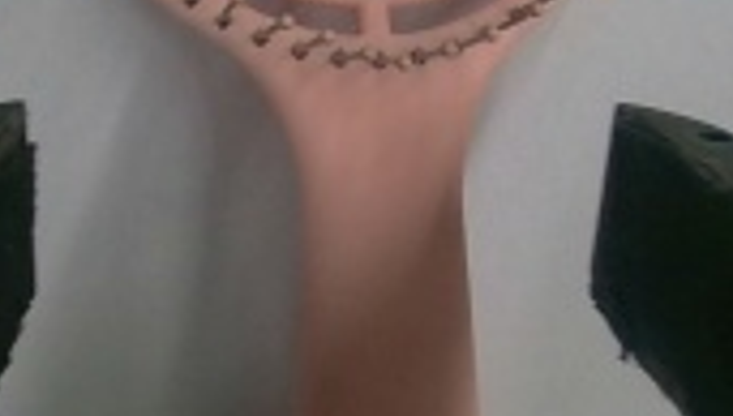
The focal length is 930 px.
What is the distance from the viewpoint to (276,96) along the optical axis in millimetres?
113

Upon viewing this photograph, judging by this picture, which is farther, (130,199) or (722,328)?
(130,199)

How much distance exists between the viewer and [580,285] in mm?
146

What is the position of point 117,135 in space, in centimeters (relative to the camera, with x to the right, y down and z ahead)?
(-3.6, -1.0, 13.0)

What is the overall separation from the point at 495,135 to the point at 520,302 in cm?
2.5

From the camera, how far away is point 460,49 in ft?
0.38

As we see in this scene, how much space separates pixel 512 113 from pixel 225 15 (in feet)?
0.17

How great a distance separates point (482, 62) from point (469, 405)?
4.2 cm

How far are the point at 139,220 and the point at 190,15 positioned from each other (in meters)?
0.03

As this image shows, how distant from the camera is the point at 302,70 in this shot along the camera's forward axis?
0.11 metres

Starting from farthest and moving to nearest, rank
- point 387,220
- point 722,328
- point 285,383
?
1. point 285,383
2. point 387,220
3. point 722,328

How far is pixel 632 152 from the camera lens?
0.10 metres

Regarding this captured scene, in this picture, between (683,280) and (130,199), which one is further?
(130,199)

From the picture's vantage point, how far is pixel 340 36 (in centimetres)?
11.3

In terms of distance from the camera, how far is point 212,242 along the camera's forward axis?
134mm

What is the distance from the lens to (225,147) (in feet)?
0.44

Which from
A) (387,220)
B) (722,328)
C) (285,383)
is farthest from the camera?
(285,383)

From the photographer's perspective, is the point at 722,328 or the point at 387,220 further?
the point at 387,220

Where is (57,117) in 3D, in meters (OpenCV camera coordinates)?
(-0.044, -0.013, 0.128)

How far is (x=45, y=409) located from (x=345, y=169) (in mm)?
58

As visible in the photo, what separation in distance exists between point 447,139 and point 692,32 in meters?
0.05

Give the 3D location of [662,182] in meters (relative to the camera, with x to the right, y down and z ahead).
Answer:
(0.028, -0.003, 0.094)

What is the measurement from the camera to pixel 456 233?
118mm
